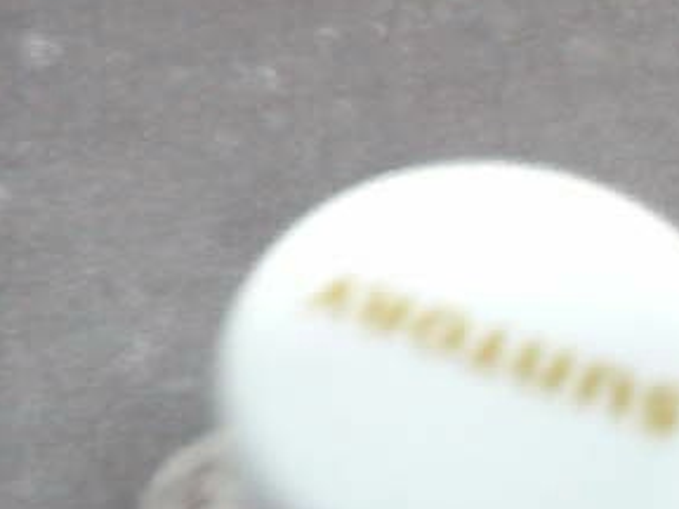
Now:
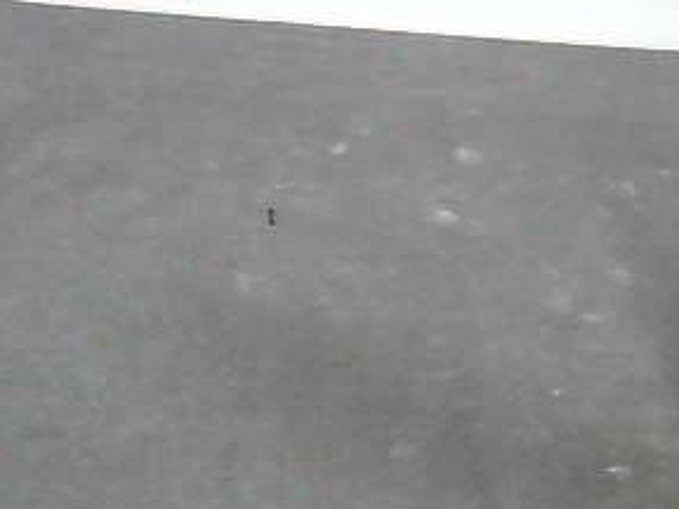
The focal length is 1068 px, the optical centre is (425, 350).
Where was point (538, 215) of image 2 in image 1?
[133, 174]
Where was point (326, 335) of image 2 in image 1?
out of view
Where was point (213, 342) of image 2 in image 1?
out of view
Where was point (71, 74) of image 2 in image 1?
out of view
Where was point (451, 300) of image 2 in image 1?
out of view
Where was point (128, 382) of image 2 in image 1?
out of view
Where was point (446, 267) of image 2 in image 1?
out of view
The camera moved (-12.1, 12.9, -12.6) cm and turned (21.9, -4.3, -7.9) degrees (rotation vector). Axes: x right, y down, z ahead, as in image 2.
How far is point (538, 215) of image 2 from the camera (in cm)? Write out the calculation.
Match in image 1: (133, 174)
Lens distortion: small
Without the rotation = (133, 174) rotated by (-21.9, 4.3, 7.9) degrees = (215, 553)
Shift in y = 553 - 215 = 338 px
Pixels from centre = 553 - 350 = 203 px
Depth = (focal length × move down - pixels from centre × move ahead) / shift = (1068 × 12.9 - 203 × (-12.6)) / 338 = (13777.2 - (-2557.8)) / 338 = 16335 / 338 = 48.3 cm
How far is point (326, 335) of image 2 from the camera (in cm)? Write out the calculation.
Match in image 1: out of view, so can't triangulate
Depth ≈ 38.4 cm
